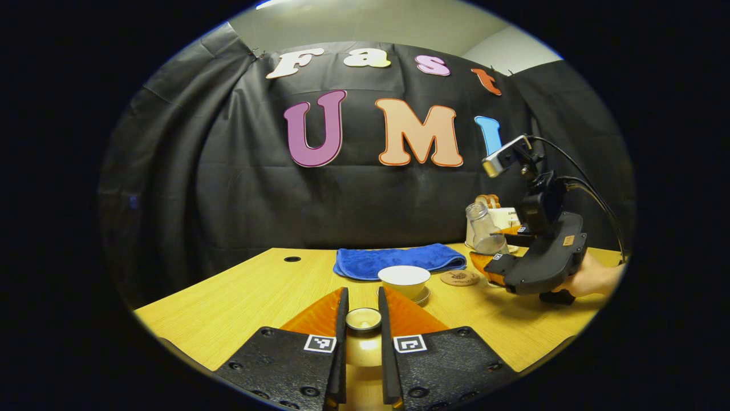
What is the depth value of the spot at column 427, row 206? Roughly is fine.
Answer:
64 centimetres
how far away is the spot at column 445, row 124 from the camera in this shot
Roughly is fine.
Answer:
62 centimetres
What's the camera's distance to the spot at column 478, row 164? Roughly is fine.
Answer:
64 centimetres
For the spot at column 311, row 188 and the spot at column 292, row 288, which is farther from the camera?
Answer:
the spot at column 311, row 188
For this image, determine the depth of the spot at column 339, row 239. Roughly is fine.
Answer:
64 centimetres
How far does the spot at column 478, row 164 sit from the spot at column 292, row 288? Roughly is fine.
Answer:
81 centimetres
